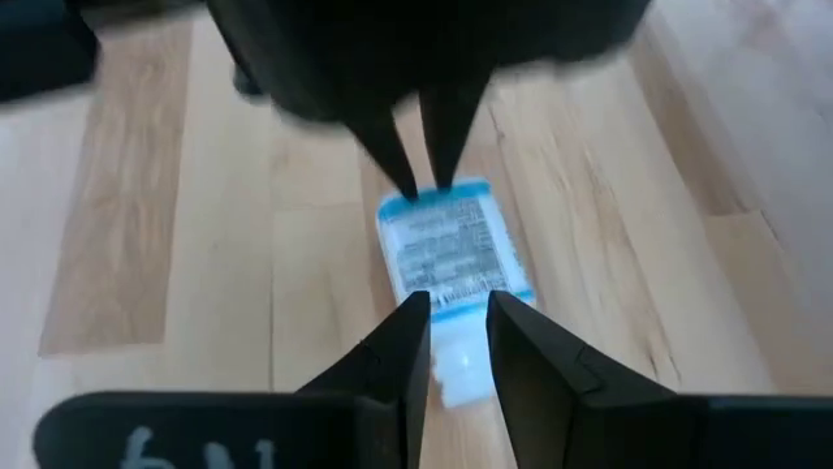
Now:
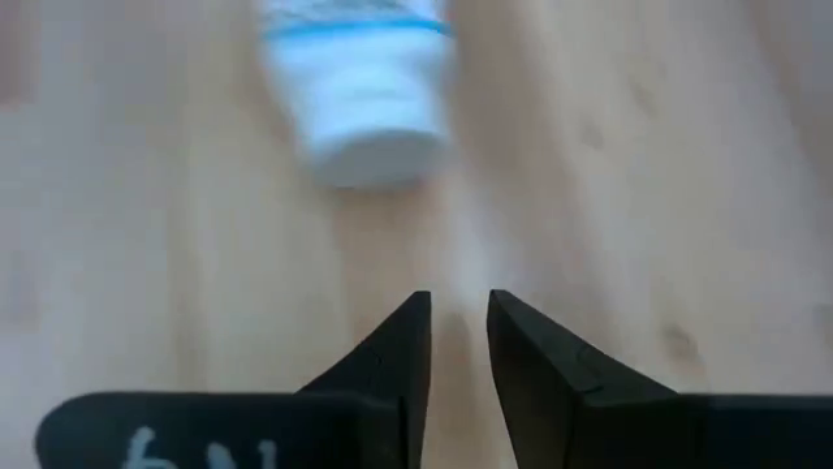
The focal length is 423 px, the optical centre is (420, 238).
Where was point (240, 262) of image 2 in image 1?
out of view
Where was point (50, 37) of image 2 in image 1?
[187, 285]
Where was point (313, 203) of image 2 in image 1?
hidden
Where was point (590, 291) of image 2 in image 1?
out of view
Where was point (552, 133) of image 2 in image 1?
hidden
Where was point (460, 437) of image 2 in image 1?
out of view
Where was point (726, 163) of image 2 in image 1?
hidden
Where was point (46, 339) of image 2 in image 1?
out of view
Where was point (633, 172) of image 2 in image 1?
hidden
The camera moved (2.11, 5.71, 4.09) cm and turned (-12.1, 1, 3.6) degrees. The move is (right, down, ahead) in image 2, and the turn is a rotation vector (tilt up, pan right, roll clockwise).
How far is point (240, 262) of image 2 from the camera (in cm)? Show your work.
Match in image 1: out of view, so can't triangulate
Depth by eye ~ 13.2 cm
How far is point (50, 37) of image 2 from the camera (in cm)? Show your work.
Match in image 1: (187, 285)
Lens distortion: small
With the camera's turn undone = (187, 285) rotated by (12.1, -1, -3.6) degrees = (179, 210)
Shift in y = 210 - 37 = 173 px
Pixels from centre = 210 - 238 = -28 px
Depth = (focal length * move down - pixels from centre * move ahead) / shift = (423 * 5.71 - (-28) * 4.09) / 173 = (2415.33 - (-114.52)) / 173 = 2529.85 / 173 = 14.6 cm
